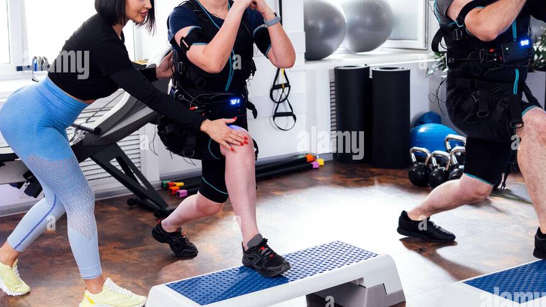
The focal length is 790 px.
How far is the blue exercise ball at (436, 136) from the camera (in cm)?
645.3
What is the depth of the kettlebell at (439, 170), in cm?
548.0
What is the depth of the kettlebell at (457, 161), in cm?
545.3
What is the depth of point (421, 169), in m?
5.645
